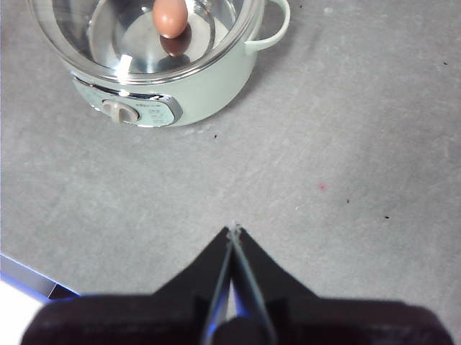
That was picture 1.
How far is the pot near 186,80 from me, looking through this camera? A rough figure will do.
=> 13 inches.
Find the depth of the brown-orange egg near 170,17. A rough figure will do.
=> 15 inches.
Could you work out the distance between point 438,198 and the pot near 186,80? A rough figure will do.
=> 14 inches.
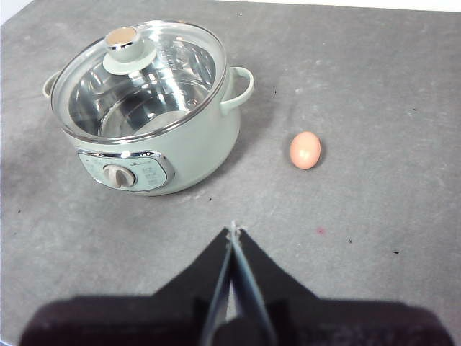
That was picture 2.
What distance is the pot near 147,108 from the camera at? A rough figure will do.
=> 21 inches.
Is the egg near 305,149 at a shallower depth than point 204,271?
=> Nope.
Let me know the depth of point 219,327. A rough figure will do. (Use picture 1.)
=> 3 inches.
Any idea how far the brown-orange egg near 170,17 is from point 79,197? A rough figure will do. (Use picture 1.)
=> 10 inches.
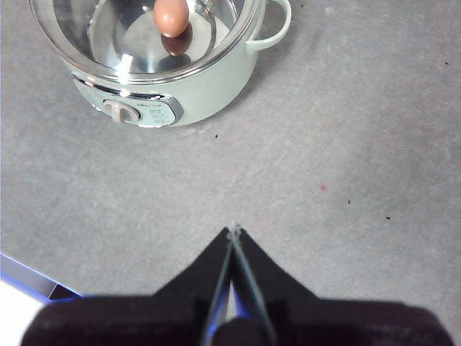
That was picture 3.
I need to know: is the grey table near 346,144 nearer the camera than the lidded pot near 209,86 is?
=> Nope.
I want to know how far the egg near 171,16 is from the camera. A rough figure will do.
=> 15 inches.
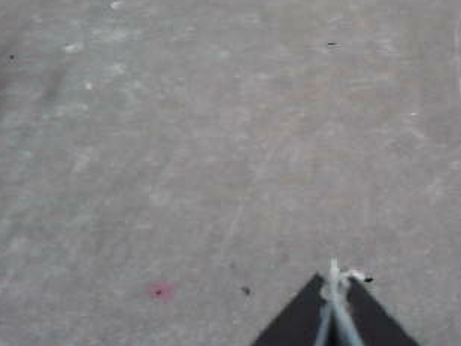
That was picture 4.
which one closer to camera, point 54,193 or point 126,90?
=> Point 54,193.
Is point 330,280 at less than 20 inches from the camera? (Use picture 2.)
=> Yep.
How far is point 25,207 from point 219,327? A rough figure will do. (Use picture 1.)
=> 17 inches.
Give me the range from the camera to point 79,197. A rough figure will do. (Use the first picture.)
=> 17 inches.
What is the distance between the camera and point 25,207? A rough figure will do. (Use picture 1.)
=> 16 inches.
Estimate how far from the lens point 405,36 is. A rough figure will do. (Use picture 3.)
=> 18 inches.
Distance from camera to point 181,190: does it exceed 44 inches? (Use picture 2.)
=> Nope.
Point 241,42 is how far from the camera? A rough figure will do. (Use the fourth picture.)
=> 19 inches.
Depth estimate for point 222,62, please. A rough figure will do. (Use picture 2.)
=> 17 inches.
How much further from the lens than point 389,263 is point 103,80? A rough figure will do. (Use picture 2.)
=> 4 inches.
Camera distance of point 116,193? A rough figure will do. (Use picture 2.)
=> 19 inches.
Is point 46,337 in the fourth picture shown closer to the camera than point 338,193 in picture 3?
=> Yep.
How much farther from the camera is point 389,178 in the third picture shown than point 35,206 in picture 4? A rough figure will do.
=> 3 inches.
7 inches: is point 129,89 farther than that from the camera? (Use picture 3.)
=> Yep.
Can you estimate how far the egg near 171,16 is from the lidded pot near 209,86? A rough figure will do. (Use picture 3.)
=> 4 inches.
